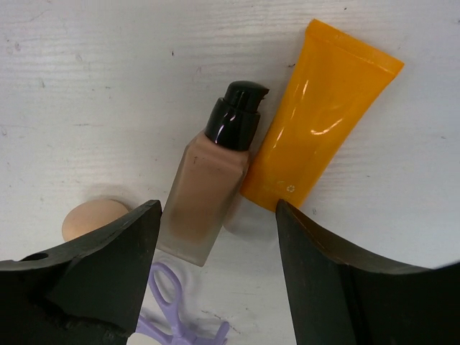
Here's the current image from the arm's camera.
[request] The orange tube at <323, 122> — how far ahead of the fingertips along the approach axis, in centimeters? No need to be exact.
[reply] 2 cm
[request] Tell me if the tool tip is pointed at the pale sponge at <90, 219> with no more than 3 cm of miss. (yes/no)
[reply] no
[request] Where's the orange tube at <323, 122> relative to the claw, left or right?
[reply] right
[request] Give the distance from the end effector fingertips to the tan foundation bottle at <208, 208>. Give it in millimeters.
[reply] 9 mm
